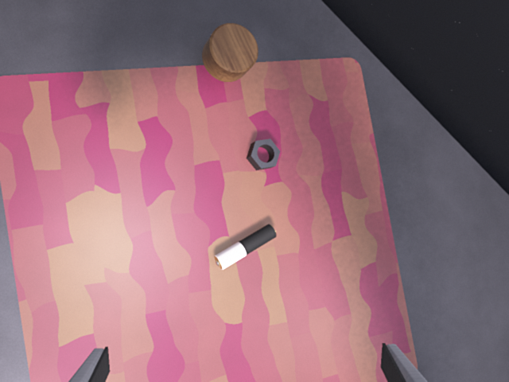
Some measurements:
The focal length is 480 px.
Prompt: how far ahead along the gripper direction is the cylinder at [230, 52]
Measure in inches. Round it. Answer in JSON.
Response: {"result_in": 7}

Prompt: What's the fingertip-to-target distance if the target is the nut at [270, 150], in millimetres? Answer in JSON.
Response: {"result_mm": 196}

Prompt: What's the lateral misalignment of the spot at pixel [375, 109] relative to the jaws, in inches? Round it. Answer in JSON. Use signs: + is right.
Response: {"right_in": 4}

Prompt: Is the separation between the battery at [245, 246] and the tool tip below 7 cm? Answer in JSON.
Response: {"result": false}

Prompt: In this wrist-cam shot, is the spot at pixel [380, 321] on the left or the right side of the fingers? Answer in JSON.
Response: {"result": "right"}

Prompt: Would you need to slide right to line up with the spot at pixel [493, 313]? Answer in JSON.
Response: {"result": true}

